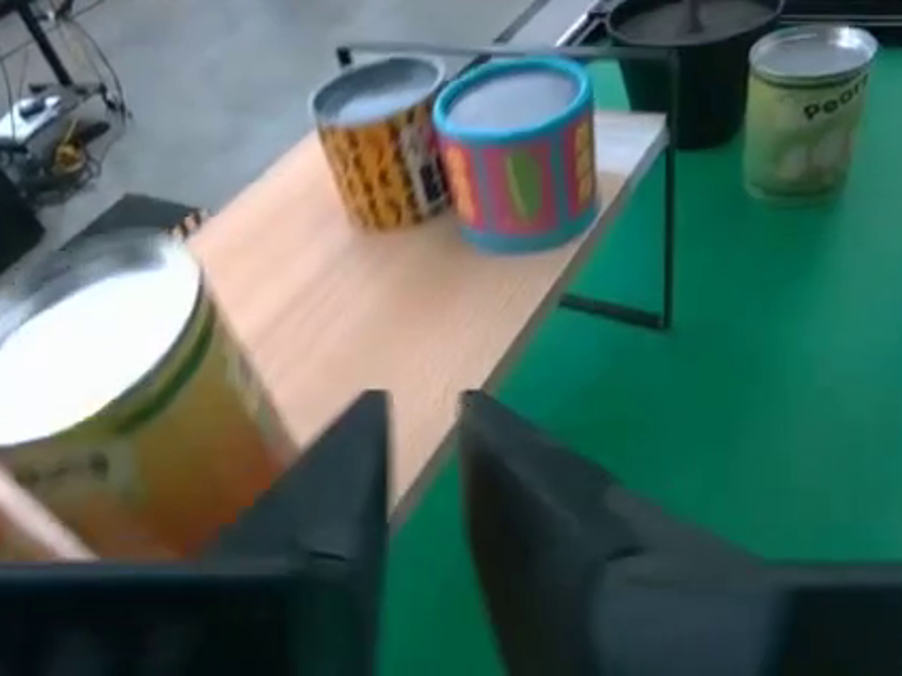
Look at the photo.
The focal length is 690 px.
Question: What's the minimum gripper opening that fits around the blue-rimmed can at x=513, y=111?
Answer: ~0.059 meters.

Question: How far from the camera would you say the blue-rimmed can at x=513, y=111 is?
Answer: ~0.272 meters.

